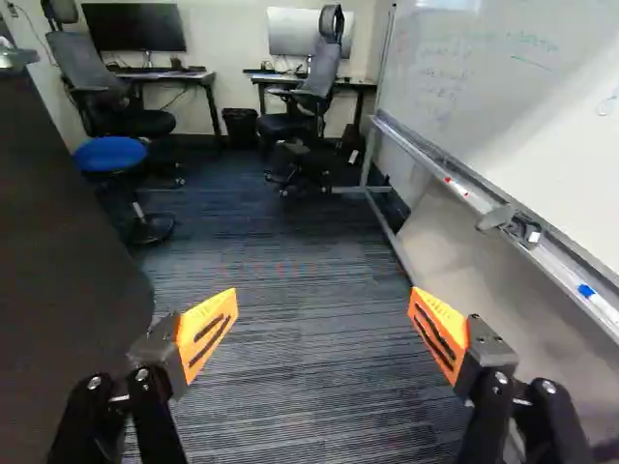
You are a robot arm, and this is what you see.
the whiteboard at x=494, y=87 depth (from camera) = 0.69 m.
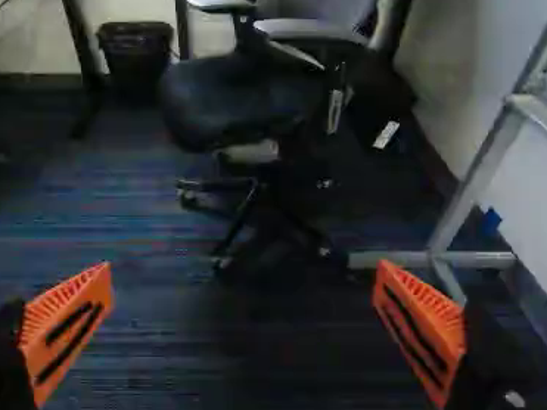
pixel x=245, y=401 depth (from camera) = 0.90 m.
